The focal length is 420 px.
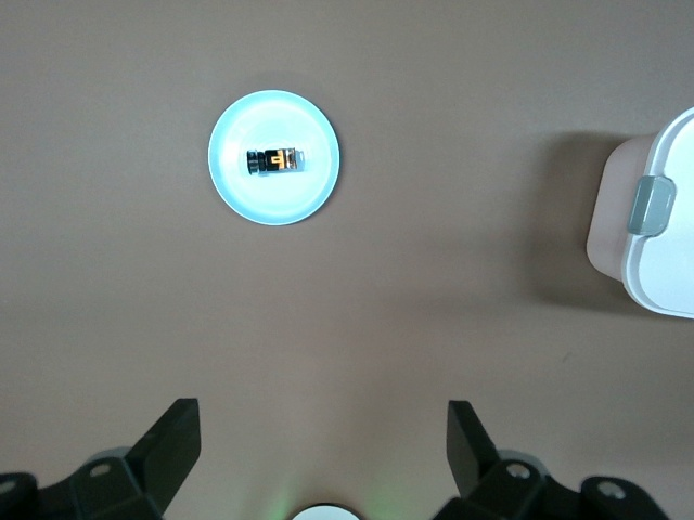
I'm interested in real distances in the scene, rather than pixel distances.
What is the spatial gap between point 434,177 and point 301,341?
32.0cm

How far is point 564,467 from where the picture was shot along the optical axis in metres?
0.691

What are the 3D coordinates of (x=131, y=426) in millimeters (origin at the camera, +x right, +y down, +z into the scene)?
(-362, 267, 689)

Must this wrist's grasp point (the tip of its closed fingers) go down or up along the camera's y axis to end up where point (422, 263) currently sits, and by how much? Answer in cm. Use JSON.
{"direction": "up", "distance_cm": 6.4}

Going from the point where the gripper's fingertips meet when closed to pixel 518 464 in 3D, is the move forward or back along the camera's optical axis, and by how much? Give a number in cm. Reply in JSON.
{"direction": "back", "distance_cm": 5.7}

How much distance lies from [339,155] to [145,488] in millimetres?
540

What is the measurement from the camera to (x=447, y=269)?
63.2 centimetres

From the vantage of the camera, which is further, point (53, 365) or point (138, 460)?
point (53, 365)

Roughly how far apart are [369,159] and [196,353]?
1.319 ft

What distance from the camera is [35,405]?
685mm

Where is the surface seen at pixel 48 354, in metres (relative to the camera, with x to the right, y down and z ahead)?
(-0.485, 0.145, 0.668)

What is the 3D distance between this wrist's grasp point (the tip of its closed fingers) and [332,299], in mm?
479

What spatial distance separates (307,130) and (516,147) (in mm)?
299

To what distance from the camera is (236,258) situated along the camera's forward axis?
63.4 cm

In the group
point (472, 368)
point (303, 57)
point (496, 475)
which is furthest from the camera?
point (472, 368)

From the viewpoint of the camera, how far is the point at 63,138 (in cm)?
60.5

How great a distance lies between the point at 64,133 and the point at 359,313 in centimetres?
50.6

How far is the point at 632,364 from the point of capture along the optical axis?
65.5 centimetres

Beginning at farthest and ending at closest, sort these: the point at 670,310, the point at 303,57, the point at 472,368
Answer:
the point at 472,368 > the point at 303,57 > the point at 670,310

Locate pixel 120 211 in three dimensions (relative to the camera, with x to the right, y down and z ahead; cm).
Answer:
(-34.3, -7.9, 62.3)

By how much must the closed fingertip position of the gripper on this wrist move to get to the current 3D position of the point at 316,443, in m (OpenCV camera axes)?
(-0.046, 0.233, 0.525)

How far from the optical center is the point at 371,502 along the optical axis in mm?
708

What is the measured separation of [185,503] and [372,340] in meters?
0.435

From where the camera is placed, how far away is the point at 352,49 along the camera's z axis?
57.7 centimetres

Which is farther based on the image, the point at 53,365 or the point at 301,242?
the point at 53,365

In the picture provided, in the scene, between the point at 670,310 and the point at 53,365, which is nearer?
the point at 670,310

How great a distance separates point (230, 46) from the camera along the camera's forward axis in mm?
579
